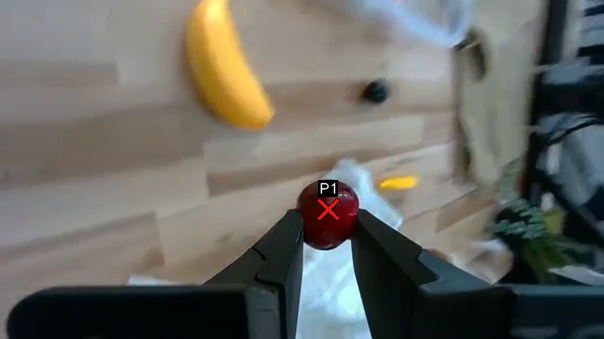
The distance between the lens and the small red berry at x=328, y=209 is 9.6 centimetres.
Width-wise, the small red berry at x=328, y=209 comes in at 1.8 centimetres.
